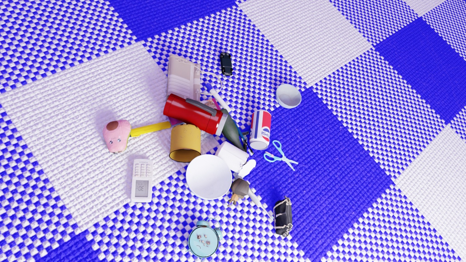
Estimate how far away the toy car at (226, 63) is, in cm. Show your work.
Opposite edges: (224, 52), (227, 75)
Real size across the line of sight ≈ 9.2 cm
Apparent size = √((227 - 224)² + (75 - 52)²) = 23 px
Focal length ≈ 330 px
Depth = focal length × real size / apparent size = 330 × 9.2 / 23 = 132.0 cm
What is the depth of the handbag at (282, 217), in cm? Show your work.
Opposite edges: (284, 196), (286, 236)
Real size across the line of sight ≈ 12.8 cm
Apparent size = √((286 - 284)² + (236 - 196)²) = 40 px
Depth = focal length × real size / apparent size = 330 × 12.8 / 40 = 105.6 cm
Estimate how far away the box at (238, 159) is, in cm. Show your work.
Opposite edges: (220, 144), (250, 171)
Real size across the line of sight ≈ 13.3 cm
Apparent size = √((250 - 220)² + (171 - 144)²) = 40 px
Depth = focal length × real size / apparent size = 330 × 13.3 / 40 = 109.7 cm
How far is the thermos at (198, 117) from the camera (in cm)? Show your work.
Opposite edges: (165, 102), (223, 126)
Real size across the line of sight ≈ 20.5 cm
Apparent size = √((223 - 165)² + (126 - 102)²) = 63 px
Depth = focal length × real size / apparent size = 330 × 20.5 / 63 = 107.4 cm
